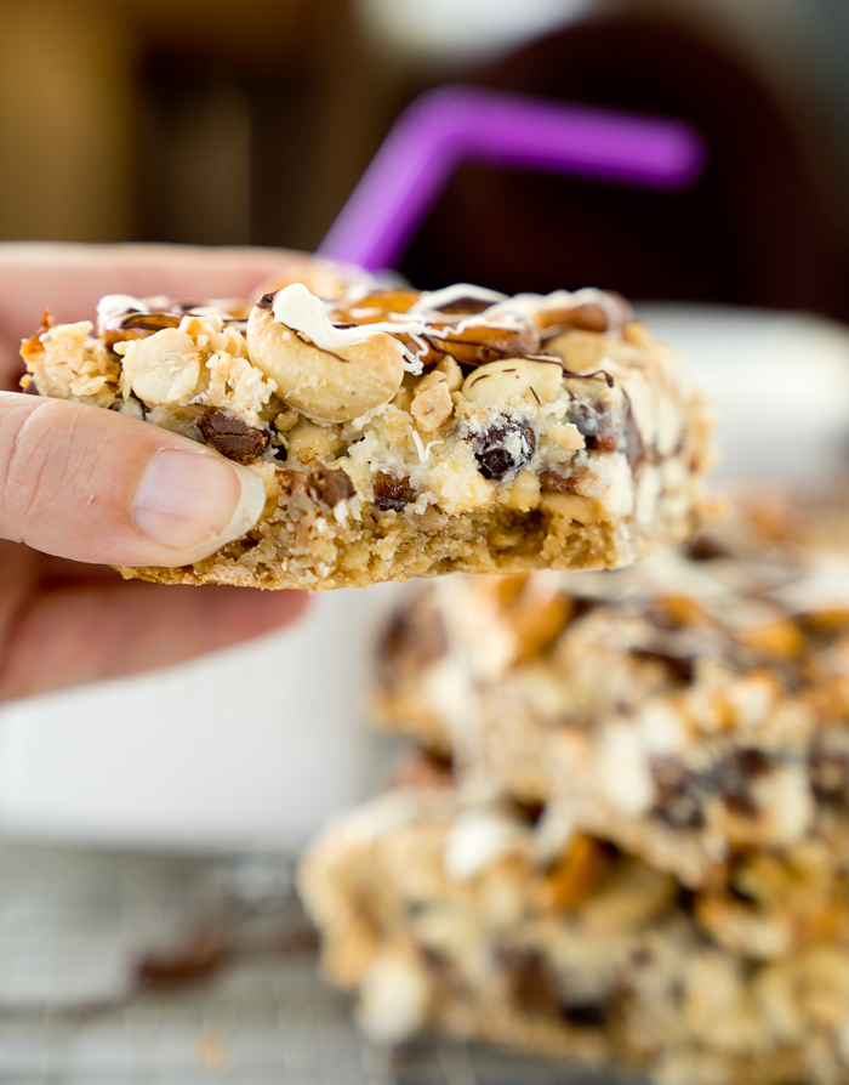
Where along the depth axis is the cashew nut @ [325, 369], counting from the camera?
Looks like 17.6 cm.
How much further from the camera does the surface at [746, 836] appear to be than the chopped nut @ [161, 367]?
By about 6.8 cm.
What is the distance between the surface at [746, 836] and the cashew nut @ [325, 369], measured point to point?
That's roughly 13.2 cm.
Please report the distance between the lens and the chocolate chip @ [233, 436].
The chocolate chip @ [233, 436] sits about 18.1 cm away.
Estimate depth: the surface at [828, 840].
Roughly 25.0 cm.
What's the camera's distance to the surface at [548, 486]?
19.1 cm from the camera.
